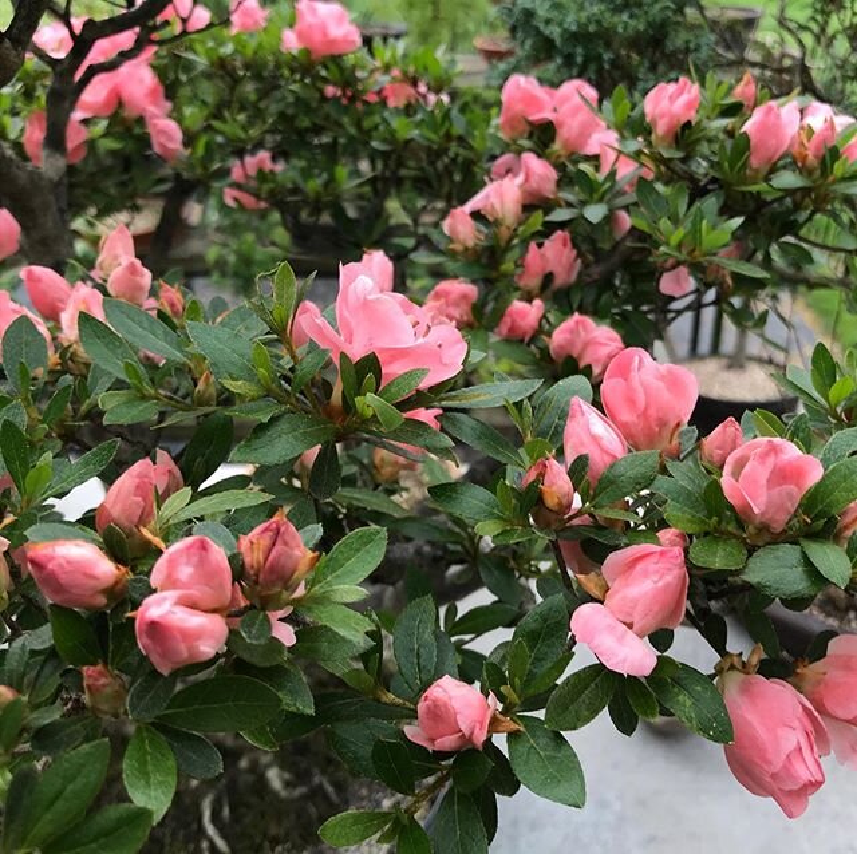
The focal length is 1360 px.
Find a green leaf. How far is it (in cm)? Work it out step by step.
Pixel: (221, 706)
Edges: (158, 715), (279, 699)
Size in pixels = √((279 - 158)² + (715 - 699)²) = 122 px
Physical size ≈ 3.2 cm
Distance = focal length × physical size / size in pixels = 1360 × 3.2 / 122 = 35.7 cm
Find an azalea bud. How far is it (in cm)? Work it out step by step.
Pixel: (774, 740)
Edges: (737, 671), (804, 810)
Size in pixels = √((804 - 737)² + (810 - 671)²) = 154 px
Physical size ≈ 4.3 cm
Distance = focal length × physical size / size in pixels = 1360 × 4.3 / 154 = 38.0 cm
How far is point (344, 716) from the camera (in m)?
0.405
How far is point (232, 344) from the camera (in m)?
0.407
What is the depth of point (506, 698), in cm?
39.0
